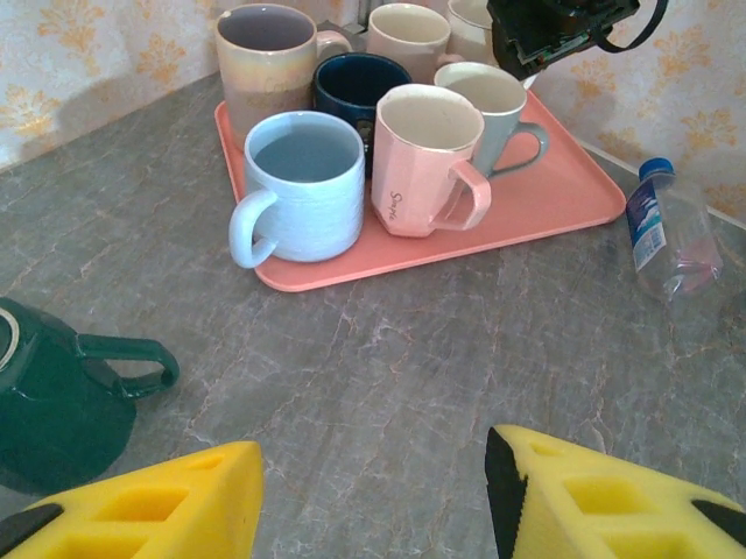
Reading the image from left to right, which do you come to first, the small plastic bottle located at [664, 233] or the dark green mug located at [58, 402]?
the dark green mug
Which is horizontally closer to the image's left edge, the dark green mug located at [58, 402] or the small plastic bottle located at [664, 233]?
the dark green mug
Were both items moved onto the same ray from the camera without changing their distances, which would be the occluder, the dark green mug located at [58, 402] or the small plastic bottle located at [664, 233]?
the dark green mug
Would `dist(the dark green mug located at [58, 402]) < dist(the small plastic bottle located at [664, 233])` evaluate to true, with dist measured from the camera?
yes
